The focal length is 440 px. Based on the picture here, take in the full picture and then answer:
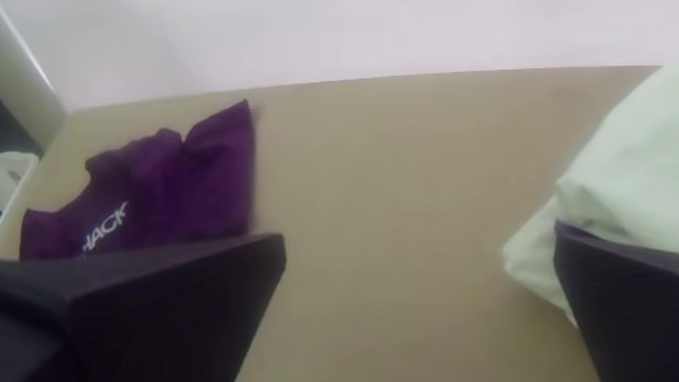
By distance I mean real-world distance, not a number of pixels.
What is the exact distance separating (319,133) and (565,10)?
0.33m

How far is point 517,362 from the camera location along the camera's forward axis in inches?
10.27

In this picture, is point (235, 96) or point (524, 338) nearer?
point (524, 338)

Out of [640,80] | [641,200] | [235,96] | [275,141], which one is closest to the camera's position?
[641,200]

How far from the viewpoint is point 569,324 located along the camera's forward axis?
0.853ft

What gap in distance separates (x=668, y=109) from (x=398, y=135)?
0.874 feet

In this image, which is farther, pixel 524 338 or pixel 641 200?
pixel 524 338

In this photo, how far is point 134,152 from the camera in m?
0.48

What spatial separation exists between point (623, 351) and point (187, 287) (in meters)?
0.08

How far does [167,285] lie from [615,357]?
0.09 metres

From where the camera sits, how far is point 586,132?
0.34 meters

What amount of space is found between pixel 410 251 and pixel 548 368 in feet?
0.47

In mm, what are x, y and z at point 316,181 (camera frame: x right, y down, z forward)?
(-22, -9, 427)

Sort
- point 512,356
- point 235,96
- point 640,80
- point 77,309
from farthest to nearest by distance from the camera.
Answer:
point 235,96 > point 640,80 > point 512,356 > point 77,309

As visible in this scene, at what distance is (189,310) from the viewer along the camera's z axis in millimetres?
72

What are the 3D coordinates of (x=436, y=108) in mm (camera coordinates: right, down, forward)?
(98, -84, 428)

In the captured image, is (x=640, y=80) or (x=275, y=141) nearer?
(x=640, y=80)

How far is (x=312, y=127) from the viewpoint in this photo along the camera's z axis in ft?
1.57

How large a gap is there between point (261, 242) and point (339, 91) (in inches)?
16.61

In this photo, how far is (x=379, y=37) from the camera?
1.855 feet

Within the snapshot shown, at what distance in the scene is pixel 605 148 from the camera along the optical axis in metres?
0.20

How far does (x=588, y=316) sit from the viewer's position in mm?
83

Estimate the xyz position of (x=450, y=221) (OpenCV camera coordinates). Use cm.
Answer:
(9.0, 2.6, 34.6)
